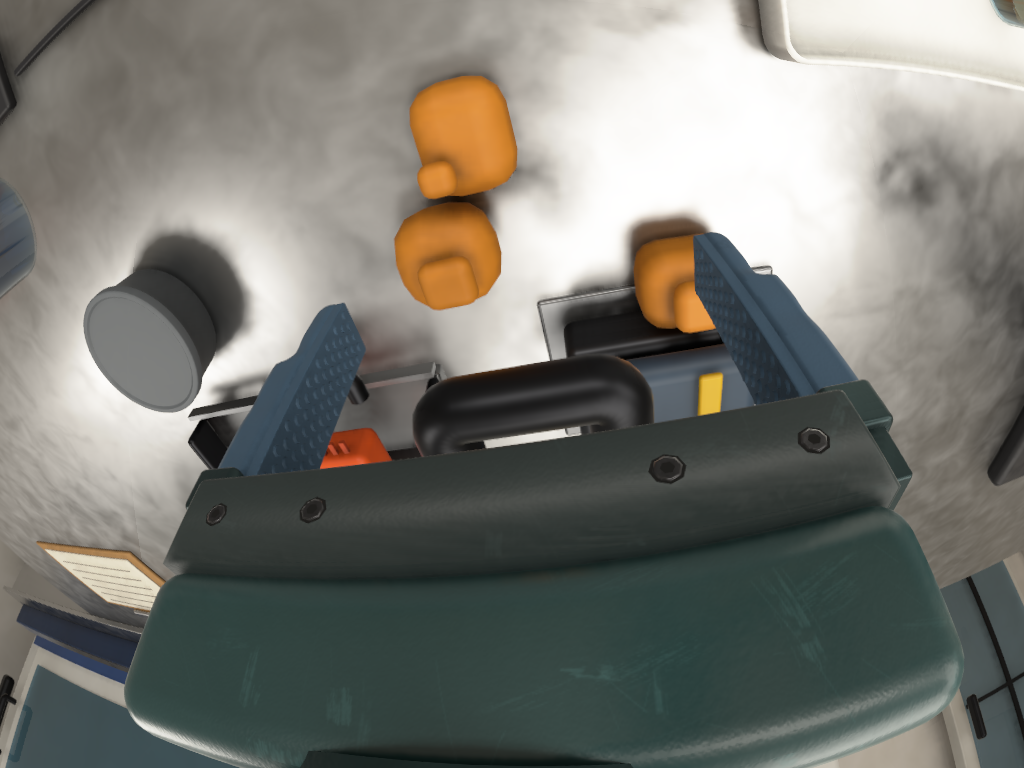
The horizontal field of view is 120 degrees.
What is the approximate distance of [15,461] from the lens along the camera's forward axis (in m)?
0.538

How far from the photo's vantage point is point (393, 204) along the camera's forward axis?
30.4cm

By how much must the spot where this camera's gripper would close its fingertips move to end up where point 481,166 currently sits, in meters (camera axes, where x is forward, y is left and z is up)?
(0.096, 0.018, 0.089)

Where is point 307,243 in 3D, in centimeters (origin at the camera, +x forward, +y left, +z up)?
(32.1, 14.7, 10.1)

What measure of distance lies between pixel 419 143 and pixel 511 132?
0.051m

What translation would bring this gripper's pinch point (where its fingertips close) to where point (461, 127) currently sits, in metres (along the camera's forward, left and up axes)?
(0.082, 0.028, 0.106)

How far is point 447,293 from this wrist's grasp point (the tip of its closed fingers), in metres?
0.127

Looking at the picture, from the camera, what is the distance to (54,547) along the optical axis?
0.735 metres

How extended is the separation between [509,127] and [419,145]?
5.1 cm

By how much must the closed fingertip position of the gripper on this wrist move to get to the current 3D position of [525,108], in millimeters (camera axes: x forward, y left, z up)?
(113, -6, 137)

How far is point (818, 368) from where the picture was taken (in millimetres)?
81

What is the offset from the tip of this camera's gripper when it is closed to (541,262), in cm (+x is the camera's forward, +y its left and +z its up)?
(18.2, -1.9, 5.6)

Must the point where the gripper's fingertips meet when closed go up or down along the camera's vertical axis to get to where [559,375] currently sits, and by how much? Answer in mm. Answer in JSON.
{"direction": "down", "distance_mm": 25}

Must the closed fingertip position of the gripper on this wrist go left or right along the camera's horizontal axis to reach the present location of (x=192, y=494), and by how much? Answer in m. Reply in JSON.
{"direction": "left", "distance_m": 0.072}

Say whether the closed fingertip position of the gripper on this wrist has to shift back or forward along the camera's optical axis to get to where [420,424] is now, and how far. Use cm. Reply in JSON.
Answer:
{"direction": "forward", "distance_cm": 5.8}

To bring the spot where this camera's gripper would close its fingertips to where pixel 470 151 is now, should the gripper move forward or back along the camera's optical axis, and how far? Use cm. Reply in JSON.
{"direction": "forward", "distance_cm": 9.0}

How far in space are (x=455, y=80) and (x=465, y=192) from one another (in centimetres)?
6.5

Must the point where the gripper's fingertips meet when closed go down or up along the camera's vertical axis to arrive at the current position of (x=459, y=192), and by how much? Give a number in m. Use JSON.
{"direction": "up", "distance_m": 0.080}

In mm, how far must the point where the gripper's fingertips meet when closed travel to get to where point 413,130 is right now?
153

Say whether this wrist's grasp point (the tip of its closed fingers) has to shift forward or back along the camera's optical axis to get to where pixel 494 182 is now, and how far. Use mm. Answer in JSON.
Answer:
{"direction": "forward", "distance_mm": 108}
